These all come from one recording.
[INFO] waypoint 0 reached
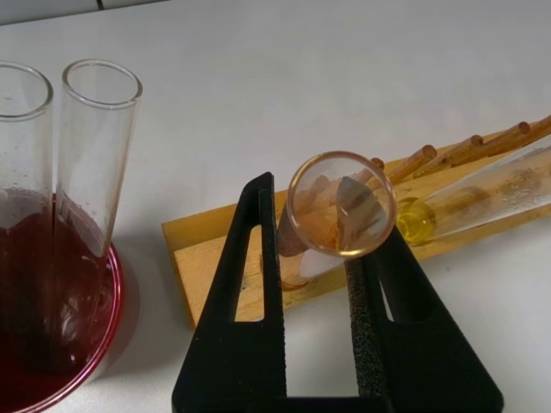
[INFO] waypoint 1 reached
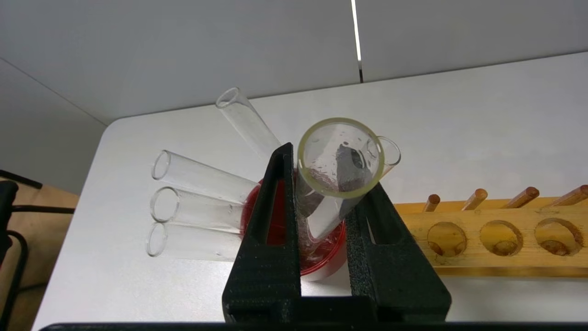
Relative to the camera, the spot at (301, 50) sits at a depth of 32 cm.
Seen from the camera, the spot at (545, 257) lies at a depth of 17 cm.
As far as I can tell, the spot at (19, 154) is 62 cm from the camera.
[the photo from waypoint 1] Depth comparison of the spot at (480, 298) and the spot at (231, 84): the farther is the spot at (231, 84).
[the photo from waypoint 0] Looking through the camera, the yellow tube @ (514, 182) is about 20 cm away.
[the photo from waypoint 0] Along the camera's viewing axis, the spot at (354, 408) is 6 cm out.
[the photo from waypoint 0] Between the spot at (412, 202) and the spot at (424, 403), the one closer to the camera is the spot at (424, 403).
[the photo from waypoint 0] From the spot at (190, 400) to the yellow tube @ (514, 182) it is 18 cm.
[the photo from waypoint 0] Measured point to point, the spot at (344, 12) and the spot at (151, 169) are 19 cm apart.
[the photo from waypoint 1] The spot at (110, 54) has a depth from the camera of 34 cm.
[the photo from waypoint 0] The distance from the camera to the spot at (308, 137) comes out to 29 cm.
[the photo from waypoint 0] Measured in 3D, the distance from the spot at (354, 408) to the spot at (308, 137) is 24 cm.
